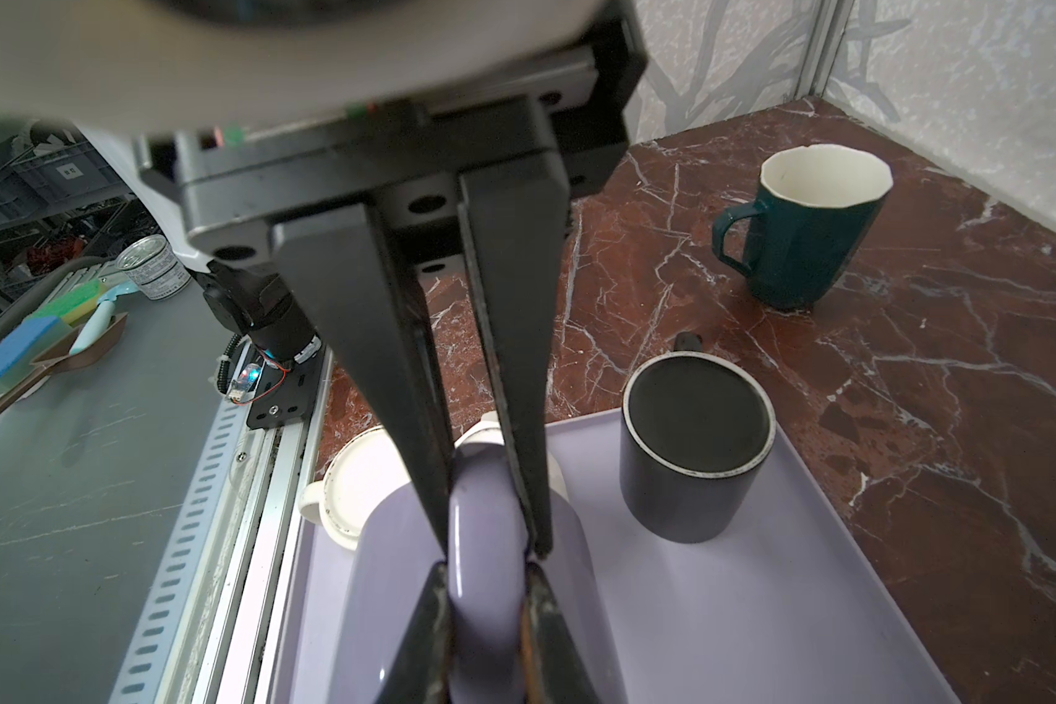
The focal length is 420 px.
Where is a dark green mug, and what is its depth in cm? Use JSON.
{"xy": [800, 239], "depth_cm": 32.5}
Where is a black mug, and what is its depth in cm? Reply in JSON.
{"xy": [698, 450], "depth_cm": 22.8}
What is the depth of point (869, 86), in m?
0.562
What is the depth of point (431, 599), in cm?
7.5
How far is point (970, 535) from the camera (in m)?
0.257
